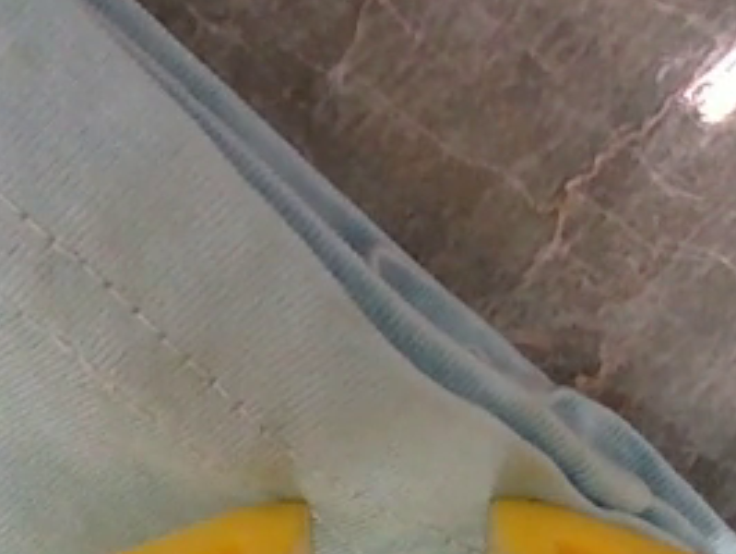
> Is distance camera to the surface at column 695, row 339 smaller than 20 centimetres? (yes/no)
yes
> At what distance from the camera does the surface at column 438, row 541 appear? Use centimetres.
9.9
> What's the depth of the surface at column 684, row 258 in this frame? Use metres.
0.097
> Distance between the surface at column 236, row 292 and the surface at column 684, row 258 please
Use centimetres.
4.0
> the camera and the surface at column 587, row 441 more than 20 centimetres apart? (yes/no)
no
